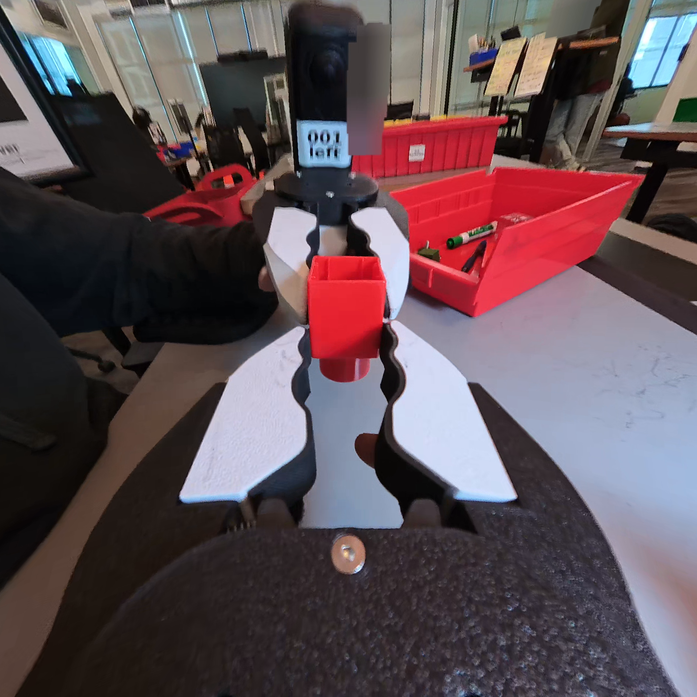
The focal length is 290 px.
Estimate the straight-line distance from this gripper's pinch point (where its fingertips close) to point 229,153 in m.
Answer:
4.92

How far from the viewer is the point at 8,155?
47.3 centimetres

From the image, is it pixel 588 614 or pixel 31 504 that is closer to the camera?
pixel 588 614

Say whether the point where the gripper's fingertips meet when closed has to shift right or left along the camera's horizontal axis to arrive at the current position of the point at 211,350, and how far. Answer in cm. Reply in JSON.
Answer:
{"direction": "left", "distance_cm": 15.7}

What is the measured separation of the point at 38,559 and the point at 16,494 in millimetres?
42

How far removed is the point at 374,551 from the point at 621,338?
0.36 metres

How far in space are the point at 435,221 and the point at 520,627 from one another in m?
0.52

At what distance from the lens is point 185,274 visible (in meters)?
0.32

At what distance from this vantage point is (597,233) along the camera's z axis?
1.271 feet

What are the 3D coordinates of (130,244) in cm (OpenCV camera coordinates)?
(-23.6, -11.2, 31.6)

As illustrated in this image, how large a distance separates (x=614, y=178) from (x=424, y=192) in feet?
0.79

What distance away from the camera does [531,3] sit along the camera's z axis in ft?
15.18

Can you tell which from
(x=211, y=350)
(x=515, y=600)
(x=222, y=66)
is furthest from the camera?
(x=222, y=66)

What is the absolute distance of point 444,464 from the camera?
6.8cm

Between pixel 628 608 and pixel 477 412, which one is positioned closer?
pixel 628 608

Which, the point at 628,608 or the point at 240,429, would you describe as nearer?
the point at 628,608

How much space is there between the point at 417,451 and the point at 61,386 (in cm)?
30.4

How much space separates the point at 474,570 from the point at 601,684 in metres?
0.02

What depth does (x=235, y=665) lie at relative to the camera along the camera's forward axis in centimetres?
3.9

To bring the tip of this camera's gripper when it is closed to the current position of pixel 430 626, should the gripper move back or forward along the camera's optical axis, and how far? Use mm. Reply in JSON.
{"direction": "back", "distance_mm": 102}

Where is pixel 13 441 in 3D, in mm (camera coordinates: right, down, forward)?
(-225, 62, 197)

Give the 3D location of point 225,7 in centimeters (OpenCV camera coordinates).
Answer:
(-201.1, -559.1, 479.9)

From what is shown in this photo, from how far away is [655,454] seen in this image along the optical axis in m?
0.20

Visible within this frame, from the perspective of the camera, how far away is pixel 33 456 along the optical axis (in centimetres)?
19.9

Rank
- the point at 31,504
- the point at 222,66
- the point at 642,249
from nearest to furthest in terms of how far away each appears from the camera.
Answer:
the point at 31,504 → the point at 642,249 → the point at 222,66

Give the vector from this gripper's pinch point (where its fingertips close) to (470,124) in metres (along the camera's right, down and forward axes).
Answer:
(0.300, -0.542, 0.575)

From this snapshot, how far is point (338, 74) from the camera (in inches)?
6.72
